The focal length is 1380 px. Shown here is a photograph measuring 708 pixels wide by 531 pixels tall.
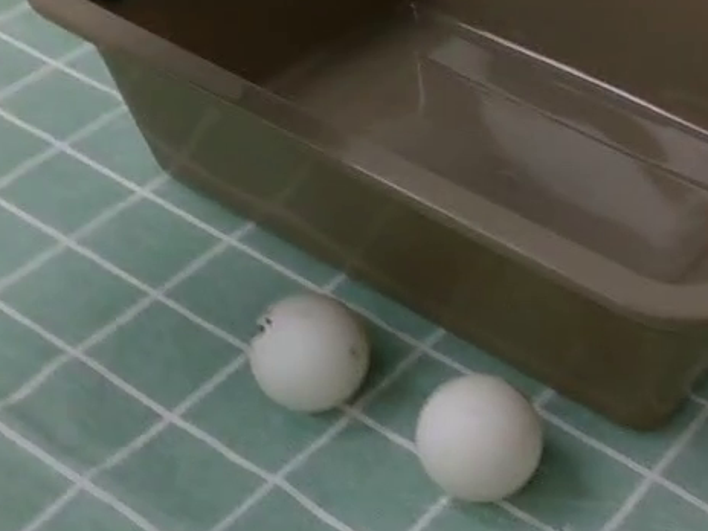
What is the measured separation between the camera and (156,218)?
0.556 m

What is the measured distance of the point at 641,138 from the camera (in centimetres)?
58.6

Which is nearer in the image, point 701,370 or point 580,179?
point 701,370

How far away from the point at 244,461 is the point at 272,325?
46mm

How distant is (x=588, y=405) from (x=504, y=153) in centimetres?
14.4

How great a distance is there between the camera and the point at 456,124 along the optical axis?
596 millimetres

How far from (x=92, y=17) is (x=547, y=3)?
0.708ft

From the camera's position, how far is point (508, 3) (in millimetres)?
631

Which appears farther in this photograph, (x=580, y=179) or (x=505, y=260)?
(x=580, y=179)

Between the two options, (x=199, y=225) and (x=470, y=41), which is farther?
(x=470, y=41)

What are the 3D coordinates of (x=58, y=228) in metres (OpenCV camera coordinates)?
(-0.116, -0.015, 0.555)

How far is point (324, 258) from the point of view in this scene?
0.532 m

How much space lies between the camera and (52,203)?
565mm

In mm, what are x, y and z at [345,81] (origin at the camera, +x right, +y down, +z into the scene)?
(-4, -82, 622)

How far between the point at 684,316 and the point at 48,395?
227 mm

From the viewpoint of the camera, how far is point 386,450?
462 millimetres

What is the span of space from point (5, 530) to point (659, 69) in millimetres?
331

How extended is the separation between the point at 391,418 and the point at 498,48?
9.15 inches

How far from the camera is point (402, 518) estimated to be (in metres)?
0.440

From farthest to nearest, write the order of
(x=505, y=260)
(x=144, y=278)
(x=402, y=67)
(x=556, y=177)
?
(x=402, y=67) > (x=556, y=177) > (x=144, y=278) > (x=505, y=260)

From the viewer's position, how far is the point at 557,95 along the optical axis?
61.1 cm

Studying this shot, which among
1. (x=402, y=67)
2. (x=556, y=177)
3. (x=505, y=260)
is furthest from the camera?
(x=402, y=67)

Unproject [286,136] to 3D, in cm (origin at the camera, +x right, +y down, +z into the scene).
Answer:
(-2.2, -4.2, 45.0)
